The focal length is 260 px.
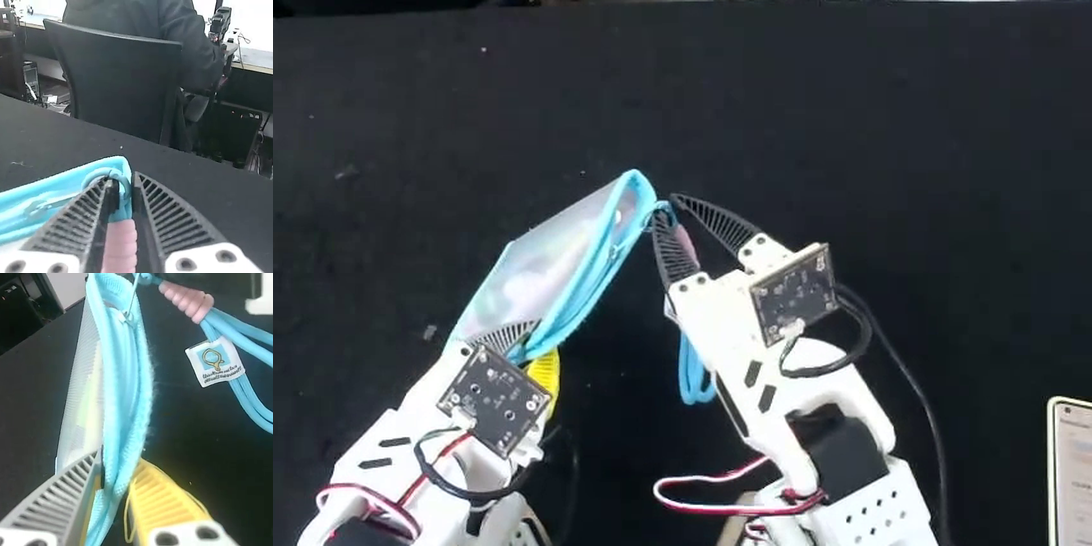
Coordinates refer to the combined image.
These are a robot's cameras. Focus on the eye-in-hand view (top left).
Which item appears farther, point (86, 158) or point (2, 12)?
point (2, 12)

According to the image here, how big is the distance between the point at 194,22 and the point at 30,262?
0.72 m

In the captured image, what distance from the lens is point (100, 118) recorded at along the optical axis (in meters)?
0.86

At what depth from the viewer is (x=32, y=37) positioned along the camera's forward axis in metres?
2.01

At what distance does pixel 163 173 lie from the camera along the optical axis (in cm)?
42.8

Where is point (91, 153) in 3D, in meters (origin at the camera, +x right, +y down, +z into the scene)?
(-0.080, 0.030, 0.470)

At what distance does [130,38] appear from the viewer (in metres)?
0.68

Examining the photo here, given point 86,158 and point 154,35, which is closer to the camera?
point 86,158

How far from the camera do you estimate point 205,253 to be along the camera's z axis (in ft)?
0.25

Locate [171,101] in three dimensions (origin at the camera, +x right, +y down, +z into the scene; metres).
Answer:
(0.105, -0.105, 0.758)

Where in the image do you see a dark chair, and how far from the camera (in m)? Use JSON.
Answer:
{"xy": [115, 79], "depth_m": 0.764}

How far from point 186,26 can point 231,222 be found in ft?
1.73

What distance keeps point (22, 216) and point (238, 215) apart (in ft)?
0.98

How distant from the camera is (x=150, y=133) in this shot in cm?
83.3

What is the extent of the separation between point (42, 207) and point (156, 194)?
77 millimetres

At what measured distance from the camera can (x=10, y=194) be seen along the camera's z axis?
0.15 m

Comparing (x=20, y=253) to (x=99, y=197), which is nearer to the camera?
(x=20, y=253)

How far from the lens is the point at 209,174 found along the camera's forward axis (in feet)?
1.40
